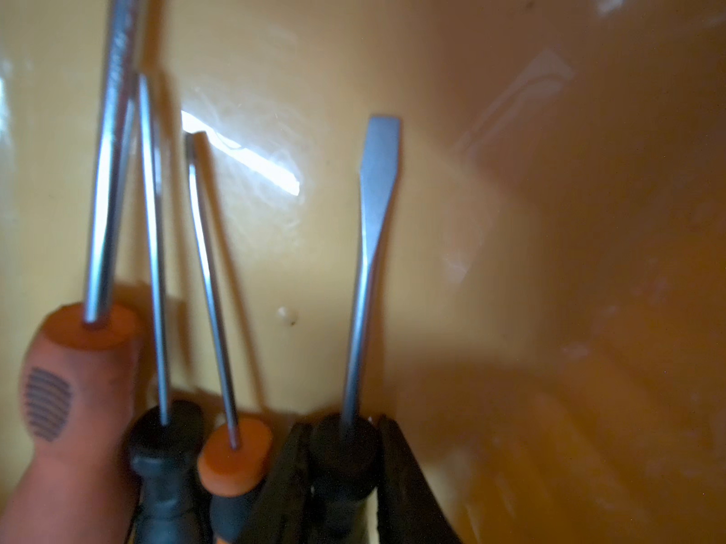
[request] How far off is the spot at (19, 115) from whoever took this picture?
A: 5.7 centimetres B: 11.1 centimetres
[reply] A
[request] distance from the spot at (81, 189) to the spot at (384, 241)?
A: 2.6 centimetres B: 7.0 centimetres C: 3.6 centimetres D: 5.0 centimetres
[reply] B
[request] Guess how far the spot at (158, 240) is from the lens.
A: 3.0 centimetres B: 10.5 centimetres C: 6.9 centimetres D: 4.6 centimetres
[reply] C
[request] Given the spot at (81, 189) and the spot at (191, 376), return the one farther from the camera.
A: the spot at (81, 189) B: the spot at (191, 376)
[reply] B
